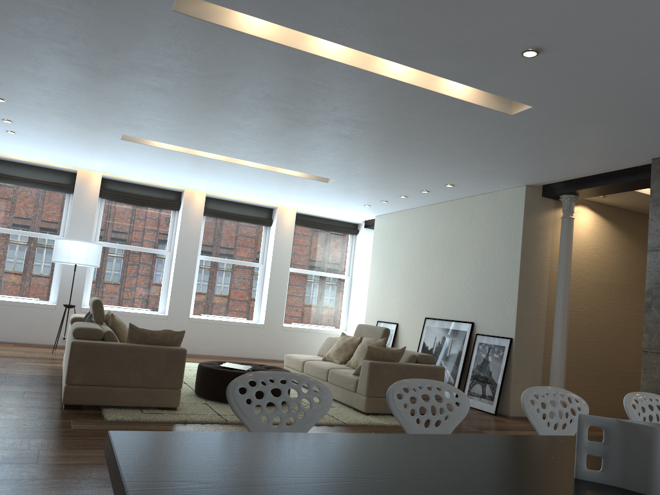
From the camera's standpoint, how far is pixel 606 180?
6.74 metres

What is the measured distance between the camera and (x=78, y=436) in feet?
13.5

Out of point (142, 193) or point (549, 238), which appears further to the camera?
point (142, 193)

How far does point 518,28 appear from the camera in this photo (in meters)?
3.64

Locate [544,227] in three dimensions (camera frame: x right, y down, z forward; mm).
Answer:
(2867, -271, 7622)

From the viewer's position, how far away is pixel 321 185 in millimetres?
8947

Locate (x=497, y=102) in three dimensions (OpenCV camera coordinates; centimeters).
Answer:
(149, -129, 508)

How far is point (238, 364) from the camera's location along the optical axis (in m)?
6.27

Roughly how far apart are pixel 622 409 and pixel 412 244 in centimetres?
398

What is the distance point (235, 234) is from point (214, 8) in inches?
297

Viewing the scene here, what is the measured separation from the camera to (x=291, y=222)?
11463mm

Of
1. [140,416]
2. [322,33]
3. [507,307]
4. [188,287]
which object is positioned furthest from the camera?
[188,287]

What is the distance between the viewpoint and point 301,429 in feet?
7.16

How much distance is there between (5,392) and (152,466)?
5.04 metres

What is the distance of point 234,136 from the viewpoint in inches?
265

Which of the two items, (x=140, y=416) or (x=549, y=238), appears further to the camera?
(x=549, y=238)

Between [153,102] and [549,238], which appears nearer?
[153,102]

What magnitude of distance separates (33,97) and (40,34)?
71.4 inches

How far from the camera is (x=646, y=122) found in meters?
4.95

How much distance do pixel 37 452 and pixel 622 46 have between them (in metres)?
4.58

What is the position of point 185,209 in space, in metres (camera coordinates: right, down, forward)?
(-2.67, -0.70, 10.59)

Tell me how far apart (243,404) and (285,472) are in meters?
0.87

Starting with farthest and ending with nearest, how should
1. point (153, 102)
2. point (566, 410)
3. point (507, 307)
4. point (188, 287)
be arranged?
point (188, 287)
point (507, 307)
point (153, 102)
point (566, 410)
